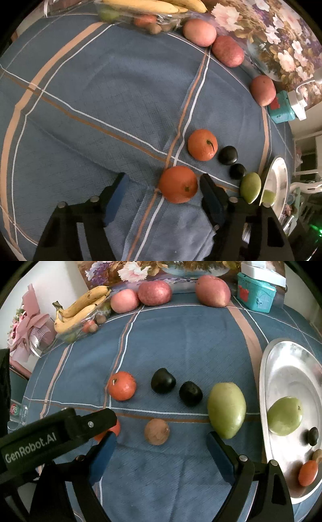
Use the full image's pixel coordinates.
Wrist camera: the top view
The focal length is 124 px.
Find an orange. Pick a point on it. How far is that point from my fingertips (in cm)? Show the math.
Where the fingertips would meet: pixel (162, 173), depth ≈ 13.1 cm
Orange: pixel (178, 183), depth ≈ 10.6 cm
Forward = object depth − fingertip depth = 10.6 − 13.1 = -2.5 cm
Right of the fingertips ≈ 1.4 cm
Down from the fingertips ≈ 0.4 cm
Distance = √(forward² + right² + down²) = √((-2.5)² + 1.4² + 0.4²) = 2.9 cm
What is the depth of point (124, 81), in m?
0.132
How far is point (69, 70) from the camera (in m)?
0.108
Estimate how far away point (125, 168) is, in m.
0.118
